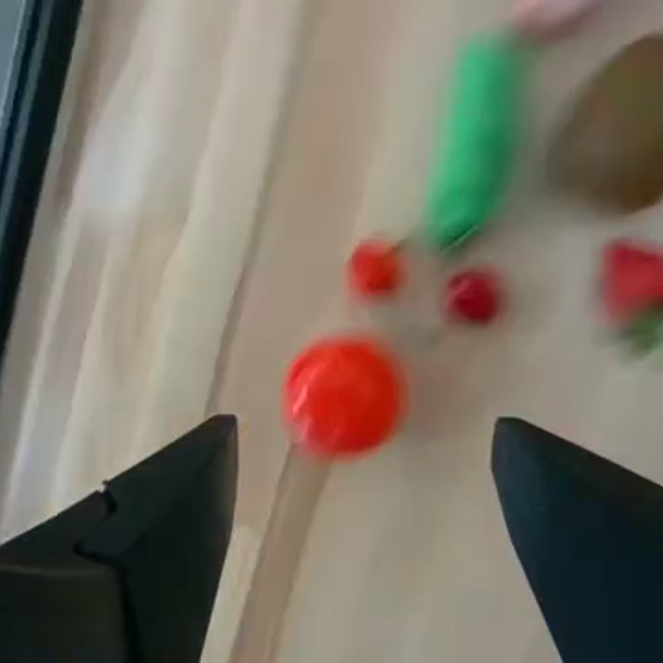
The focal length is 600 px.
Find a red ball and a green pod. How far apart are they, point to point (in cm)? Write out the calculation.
Red ball: pixel (347, 385), depth ≈ 25.0 cm
Green pod: pixel (481, 109), depth ≈ 24.0 cm
Difference in the image plane ≈ 12.5 cm
Depth difference = 25.0 - 24.0 = 1.0 cm
Total distance = sqrt(difference in the image plane^2 + depth difference^2) = sqrt(12.5^2 + 1.0^2) = 12.5 cm
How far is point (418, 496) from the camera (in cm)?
27.9
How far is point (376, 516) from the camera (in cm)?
28.6
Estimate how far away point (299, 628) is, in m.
0.300
